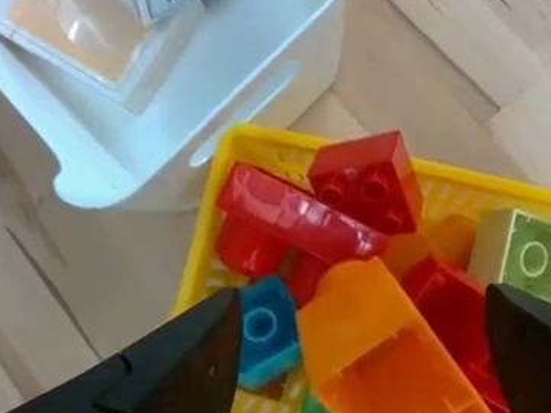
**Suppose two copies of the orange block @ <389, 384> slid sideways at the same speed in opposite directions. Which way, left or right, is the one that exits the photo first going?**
right

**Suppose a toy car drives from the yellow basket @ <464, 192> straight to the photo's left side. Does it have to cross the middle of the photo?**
yes

